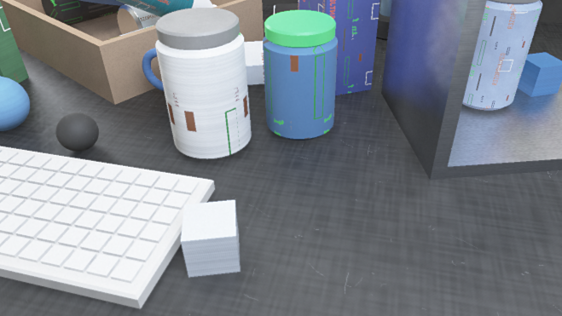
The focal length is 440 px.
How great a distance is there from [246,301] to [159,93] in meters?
0.340

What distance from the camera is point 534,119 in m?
0.469

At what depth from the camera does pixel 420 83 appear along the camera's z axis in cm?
41.9

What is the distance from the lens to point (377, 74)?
0.599m

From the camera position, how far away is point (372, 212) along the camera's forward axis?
0.380 m

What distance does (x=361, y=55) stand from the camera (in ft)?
1.738

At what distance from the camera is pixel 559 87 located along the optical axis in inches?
20.75

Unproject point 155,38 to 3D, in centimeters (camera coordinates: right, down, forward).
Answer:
(-15.5, -14.8, 55.2)

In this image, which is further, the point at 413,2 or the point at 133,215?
the point at 413,2

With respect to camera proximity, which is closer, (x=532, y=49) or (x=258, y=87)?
(x=258, y=87)

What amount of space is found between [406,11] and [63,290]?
15.40 inches

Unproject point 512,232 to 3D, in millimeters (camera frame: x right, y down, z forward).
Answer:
(189, 60, 357)

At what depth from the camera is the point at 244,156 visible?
17.81 inches

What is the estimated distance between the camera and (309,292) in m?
0.316

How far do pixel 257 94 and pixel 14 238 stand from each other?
1.021ft

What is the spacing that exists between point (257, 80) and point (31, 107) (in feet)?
0.910

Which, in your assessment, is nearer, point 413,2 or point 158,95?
point 413,2
